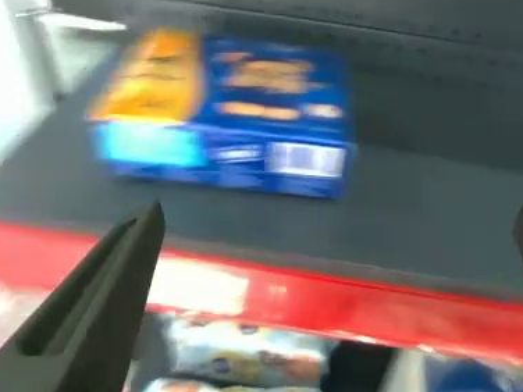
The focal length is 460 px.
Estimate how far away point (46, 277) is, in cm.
29.1
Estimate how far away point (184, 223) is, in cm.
28.9
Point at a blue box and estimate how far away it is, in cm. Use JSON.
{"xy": [220, 113], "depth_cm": 29.1}
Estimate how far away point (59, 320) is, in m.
0.087
